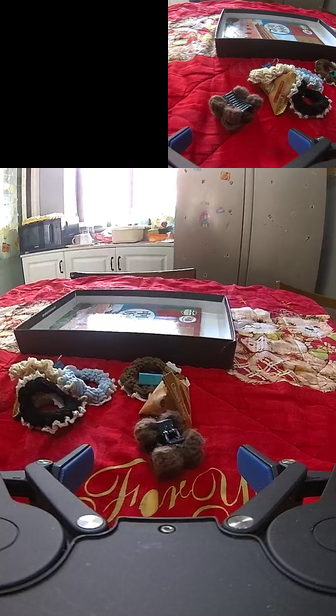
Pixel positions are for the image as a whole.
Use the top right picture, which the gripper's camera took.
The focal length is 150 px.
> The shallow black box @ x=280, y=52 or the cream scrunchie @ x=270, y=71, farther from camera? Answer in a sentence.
When the shallow black box @ x=280, y=52 and the cream scrunchie @ x=270, y=71 are compared by camera distance, the farther is the shallow black box.
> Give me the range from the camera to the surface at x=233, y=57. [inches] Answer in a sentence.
Seen from the camera, the surface at x=233, y=57 lies at a depth of 11.3 inches.
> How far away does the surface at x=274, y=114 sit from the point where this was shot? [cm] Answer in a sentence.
The distance from the camera to the surface at x=274, y=114 is 19.7 centimetres.
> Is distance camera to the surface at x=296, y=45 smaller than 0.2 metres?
No
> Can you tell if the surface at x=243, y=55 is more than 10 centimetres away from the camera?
Yes
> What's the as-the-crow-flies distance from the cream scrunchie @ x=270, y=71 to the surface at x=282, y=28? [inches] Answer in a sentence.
distance from the cream scrunchie @ x=270, y=71 to the surface at x=282, y=28 is roughly 10.4 inches
